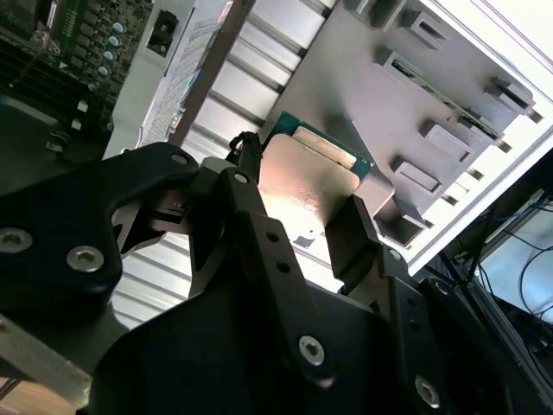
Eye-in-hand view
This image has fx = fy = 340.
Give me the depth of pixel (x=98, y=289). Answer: 6.3 centimeters.
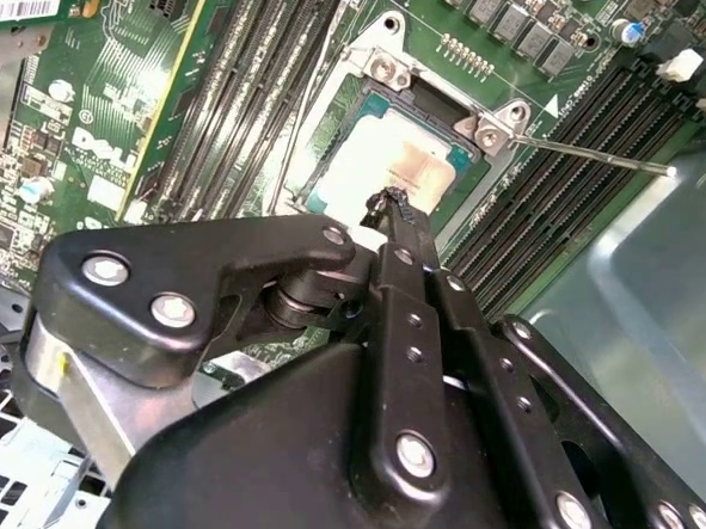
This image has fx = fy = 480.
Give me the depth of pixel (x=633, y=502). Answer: 8.6 centimeters.
